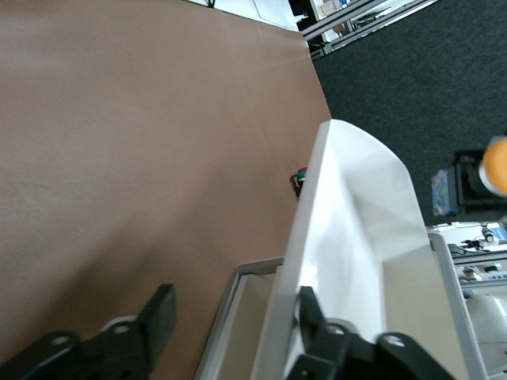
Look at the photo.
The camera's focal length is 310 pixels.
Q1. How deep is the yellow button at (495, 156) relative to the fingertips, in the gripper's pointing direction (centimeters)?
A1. 10.9

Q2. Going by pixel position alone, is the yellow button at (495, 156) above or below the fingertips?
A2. above

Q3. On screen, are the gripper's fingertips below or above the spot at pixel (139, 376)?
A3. above

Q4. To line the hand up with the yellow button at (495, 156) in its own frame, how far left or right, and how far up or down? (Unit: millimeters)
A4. 219 right, 85 up

